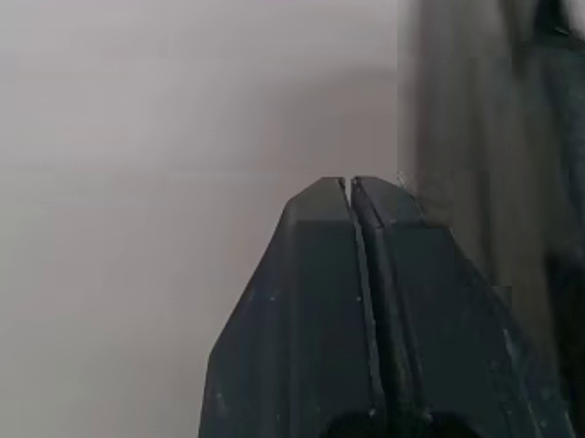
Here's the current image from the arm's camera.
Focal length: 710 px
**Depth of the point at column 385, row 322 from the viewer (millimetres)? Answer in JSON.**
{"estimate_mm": 66}

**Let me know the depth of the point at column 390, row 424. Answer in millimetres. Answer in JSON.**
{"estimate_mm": 61}

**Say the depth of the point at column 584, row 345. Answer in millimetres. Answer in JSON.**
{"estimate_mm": 79}

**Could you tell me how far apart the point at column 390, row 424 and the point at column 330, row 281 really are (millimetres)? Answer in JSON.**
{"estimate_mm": 14}

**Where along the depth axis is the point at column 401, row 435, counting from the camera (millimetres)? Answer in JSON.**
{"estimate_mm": 61}

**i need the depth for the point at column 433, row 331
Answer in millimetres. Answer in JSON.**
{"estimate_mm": 64}

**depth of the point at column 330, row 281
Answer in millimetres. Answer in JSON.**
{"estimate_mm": 69}

